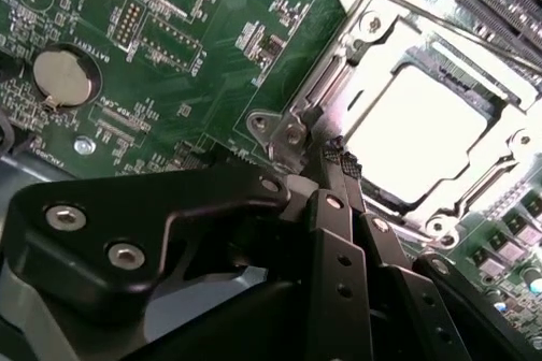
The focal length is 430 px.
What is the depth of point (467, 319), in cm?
10.2
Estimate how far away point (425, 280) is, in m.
0.100
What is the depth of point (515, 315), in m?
0.204
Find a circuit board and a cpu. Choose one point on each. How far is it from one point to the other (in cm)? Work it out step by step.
Circuit board: pixel (173, 38), depth ≈ 14.4 cm
Cpu: pixel (419, 129), depth ≈ 15.0 cm
Difference in the image plane ≈ 9.0 cm
Depth difference = 15.0 - 14.4 = 0.6 cm
Total distance = √(difference in the image plane² + depth difference²) = √(9.0² + 0.6²) = 9.0 cm
